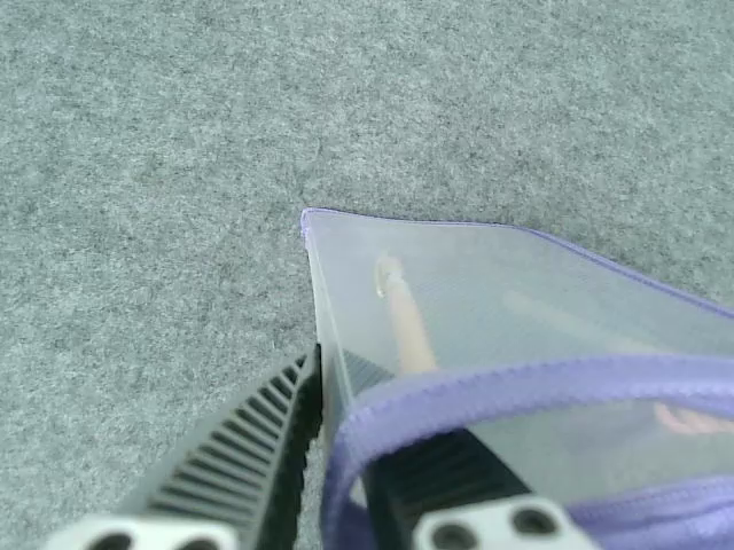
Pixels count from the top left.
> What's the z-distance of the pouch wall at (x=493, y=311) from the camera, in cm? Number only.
24.6
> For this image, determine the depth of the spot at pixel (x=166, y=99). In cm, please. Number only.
29.4
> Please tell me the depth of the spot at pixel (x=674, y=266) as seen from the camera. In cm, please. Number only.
31.0
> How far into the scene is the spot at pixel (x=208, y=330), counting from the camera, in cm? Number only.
26.8
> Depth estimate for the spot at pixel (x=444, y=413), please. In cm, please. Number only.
9.2
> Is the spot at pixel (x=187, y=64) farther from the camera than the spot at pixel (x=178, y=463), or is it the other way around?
spot at pixel (x=187, y=64)
